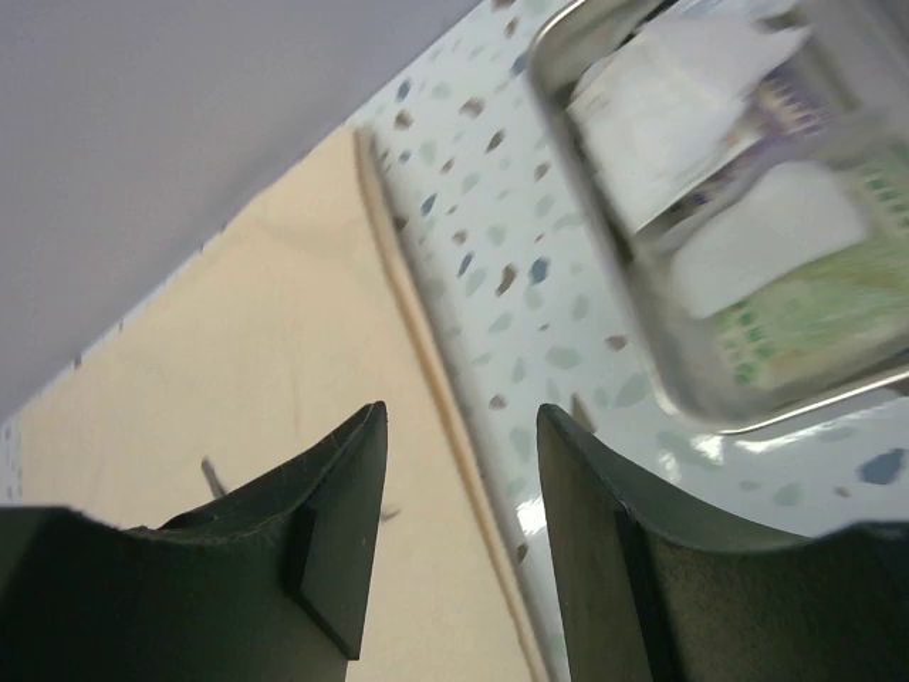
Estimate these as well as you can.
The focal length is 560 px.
Q1. If this photo were printed on thin paper and viewed from the front, which side would the tray located at 854,63 be on, left or right?
A1. Right

Q2. Would the part of the cloth located at 291,326 be in the half of this photo touching the neighbouring image if the neighbour went on the left?
A2. Yes

